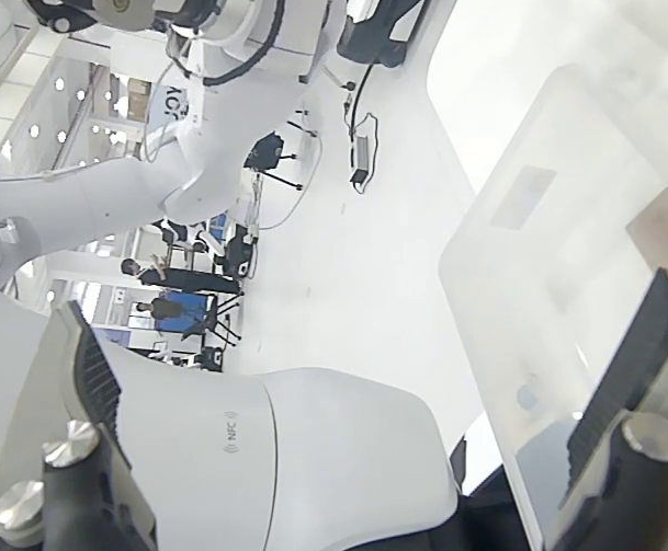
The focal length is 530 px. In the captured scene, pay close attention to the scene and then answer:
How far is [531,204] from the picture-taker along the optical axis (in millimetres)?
426

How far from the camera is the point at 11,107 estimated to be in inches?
190.55

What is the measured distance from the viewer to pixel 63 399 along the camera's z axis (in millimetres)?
92

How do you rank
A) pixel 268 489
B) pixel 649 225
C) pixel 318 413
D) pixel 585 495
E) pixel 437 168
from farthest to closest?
pixel 437 168 > pixel 318 413 > pixel 268 489 > pixel 649 225 > pixel 585 495

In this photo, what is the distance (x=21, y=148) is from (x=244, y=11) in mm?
5440

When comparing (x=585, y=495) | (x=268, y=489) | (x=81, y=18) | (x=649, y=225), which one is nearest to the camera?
(x=585, y=495)

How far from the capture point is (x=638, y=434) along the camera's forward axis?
7.3 centimetres

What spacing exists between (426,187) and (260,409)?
173.0 centimetres

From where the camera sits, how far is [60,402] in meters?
0.092

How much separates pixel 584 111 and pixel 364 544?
409 millimetres

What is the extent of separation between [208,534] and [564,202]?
1.302ft

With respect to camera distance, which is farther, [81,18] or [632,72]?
[632,72]

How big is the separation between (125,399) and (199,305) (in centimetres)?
366.1

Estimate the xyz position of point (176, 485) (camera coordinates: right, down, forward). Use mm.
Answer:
(-124, 171, 422)

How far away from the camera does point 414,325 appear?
202.2 centimetres

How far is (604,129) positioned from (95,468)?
0.416 m

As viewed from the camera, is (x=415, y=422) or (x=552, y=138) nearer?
(x=552, y=138)

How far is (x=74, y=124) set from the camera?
518.2 cm

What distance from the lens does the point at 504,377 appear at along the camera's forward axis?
1.249ft

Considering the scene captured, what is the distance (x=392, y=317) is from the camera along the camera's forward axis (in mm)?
2193

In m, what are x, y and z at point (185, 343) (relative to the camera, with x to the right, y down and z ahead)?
(-1.105, 0.528, 4.071)

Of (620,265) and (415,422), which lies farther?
(415,422)

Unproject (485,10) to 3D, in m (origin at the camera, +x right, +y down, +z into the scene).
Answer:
(0.182, -0.309, 0.605)
